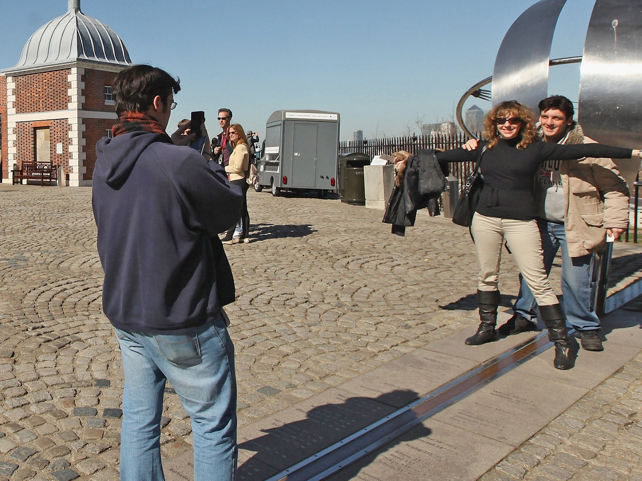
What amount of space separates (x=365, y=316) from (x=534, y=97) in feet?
7.67

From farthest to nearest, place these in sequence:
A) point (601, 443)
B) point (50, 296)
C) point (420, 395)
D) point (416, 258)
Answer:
1. point (416, 258)
2. point (50, 296)
3. point (420, 395)
4. point (601, 443)

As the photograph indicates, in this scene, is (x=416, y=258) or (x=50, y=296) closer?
(x=50, y=296)

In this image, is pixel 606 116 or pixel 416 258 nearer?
pixel 606 116

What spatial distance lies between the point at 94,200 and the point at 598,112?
3.81 meters

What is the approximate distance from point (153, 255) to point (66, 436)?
5.94ft

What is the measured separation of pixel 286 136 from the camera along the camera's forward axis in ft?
67.5

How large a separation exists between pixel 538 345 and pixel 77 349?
3455mm

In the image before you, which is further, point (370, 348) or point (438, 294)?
point (438, 294)

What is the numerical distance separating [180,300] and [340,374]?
254cm

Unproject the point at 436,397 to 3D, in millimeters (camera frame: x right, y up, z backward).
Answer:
(693, -942, -4116)

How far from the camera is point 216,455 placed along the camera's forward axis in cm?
236

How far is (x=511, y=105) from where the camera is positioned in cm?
478

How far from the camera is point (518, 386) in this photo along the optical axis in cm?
432

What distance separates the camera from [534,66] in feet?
18.0

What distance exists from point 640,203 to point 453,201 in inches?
382

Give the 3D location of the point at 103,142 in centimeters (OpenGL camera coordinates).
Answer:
(-74, 33, -230)

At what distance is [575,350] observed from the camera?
15.5 ft

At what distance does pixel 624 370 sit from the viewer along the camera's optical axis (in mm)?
4673

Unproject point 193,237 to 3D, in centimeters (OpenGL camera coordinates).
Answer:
(-43, 1, -226)

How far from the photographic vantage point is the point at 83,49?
28.7 meters

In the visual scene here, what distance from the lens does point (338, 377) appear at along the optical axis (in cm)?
455

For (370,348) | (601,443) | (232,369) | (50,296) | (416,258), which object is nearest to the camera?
(232,369)
